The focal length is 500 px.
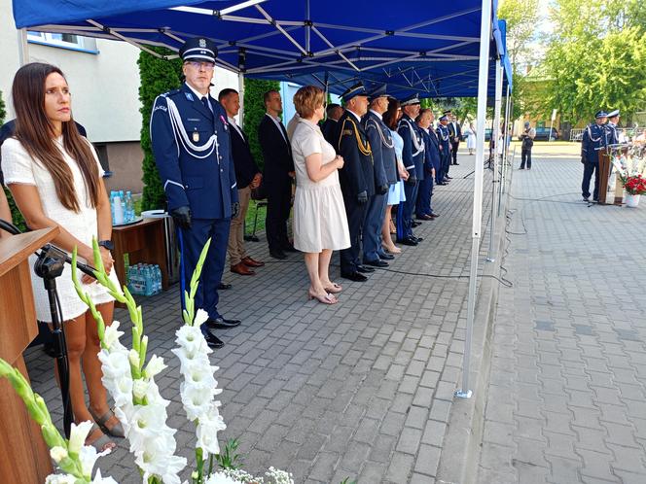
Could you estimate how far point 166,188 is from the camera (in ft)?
11.0

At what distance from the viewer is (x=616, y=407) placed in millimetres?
3287

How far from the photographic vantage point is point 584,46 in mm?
37031

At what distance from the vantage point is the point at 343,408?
116 inches

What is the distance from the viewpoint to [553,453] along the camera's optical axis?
2830 millimetres

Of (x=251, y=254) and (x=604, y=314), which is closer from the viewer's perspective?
(x=604, y=314)

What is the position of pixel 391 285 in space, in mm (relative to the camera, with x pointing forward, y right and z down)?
(5352, 739, 466)

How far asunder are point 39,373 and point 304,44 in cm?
467

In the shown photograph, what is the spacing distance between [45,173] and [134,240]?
2.57 meters

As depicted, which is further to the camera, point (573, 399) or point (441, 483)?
point (573, 399)

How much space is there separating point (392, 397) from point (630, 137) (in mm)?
17060

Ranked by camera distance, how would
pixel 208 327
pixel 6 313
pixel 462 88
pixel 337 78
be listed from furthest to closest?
pixel 462 88 → pixel 337 78 → pixel 208 327 → pixel 6 313

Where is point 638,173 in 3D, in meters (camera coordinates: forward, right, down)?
(10.70, 6.80, -1.48)

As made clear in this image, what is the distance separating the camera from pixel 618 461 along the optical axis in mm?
2744

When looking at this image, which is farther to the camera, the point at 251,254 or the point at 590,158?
the point at 590,158

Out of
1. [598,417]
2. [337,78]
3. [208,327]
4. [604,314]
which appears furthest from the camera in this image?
[337,78]

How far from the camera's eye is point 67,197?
233 cm

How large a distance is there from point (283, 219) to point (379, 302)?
2.26 metres

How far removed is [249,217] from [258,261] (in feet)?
11.9

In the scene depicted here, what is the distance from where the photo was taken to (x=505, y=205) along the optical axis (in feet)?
36.7

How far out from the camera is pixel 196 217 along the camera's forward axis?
3488 mm

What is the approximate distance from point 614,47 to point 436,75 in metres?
32.1

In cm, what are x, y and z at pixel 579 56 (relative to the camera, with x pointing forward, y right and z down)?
(3741, 1930, -1395)
